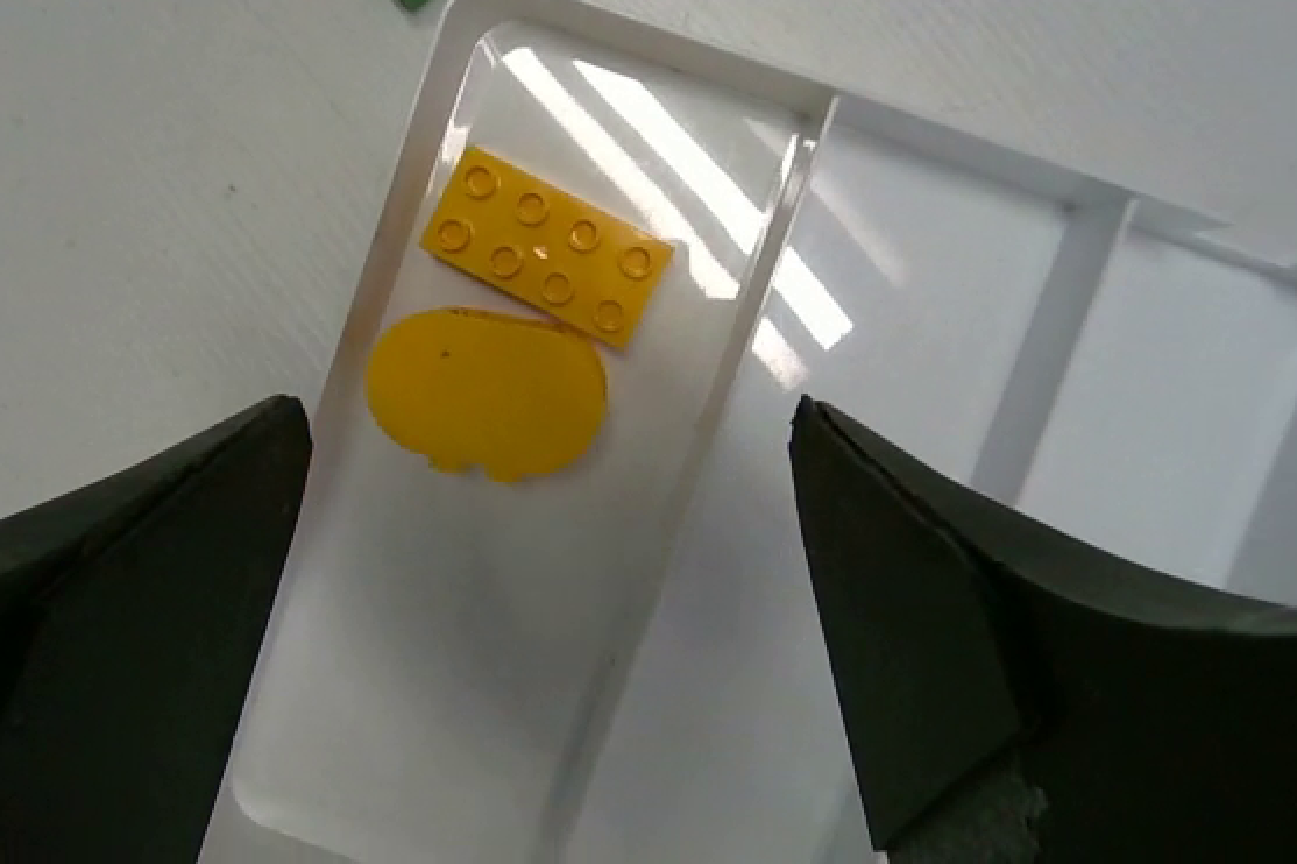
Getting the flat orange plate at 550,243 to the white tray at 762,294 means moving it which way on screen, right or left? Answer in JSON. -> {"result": "right"}
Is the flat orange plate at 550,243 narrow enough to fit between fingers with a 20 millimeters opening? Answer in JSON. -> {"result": false}
